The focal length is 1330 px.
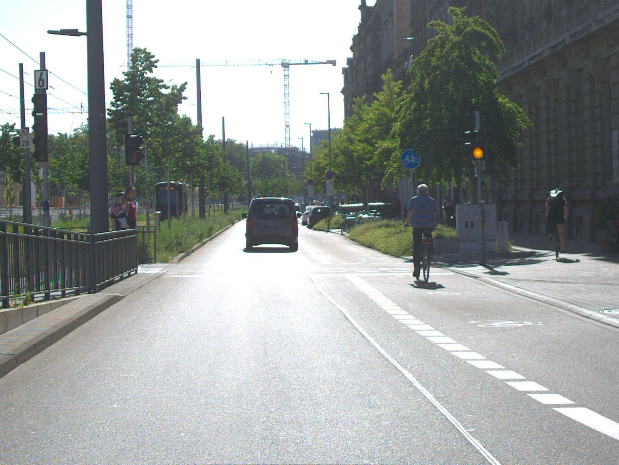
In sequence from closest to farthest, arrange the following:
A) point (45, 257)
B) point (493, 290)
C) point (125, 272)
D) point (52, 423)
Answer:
1. point (52, 423)
2. point (45, 257)
3. point (493, 290)
4. point (125, 272)

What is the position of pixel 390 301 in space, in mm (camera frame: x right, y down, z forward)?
(1226, 1025, 19965)

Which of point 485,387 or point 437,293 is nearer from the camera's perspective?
point 485,387

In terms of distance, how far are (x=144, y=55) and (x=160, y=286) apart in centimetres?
1835

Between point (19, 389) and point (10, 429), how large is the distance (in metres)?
1.81

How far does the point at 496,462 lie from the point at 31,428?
3.21m

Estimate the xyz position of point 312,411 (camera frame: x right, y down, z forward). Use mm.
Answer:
(18, 1285, 9608)

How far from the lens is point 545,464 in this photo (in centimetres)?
778

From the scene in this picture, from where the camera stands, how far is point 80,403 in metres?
10.0

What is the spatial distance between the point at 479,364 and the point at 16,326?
4.89 m

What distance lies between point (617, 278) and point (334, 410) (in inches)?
610

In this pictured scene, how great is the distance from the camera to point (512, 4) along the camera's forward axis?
57.4m

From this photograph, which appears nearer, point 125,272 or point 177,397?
point 177,397

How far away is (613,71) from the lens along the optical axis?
130 feet

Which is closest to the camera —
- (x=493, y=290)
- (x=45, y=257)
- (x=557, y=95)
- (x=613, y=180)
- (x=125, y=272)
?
(x=45, y=257)

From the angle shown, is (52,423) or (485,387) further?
(485,387)

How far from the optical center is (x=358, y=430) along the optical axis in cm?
892

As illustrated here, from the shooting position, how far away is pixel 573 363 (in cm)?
1255

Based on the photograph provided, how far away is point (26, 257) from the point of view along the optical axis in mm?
15264

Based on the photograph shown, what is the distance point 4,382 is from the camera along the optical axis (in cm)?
1086

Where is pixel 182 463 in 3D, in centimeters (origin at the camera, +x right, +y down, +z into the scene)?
(-75, 134, 775)

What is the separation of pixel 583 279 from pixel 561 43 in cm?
2151

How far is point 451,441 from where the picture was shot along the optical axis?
846cm
